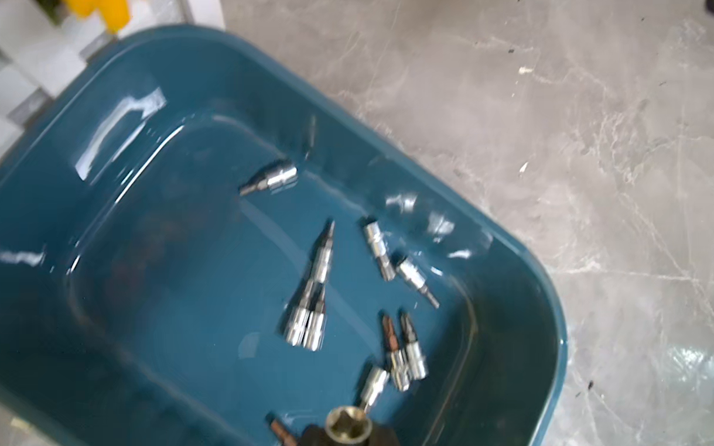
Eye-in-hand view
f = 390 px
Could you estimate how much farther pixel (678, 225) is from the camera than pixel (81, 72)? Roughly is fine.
Approx. 132mm
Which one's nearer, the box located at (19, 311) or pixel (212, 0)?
The box located at (19, 311)
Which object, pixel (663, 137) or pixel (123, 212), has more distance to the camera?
Pixel (663, 137)
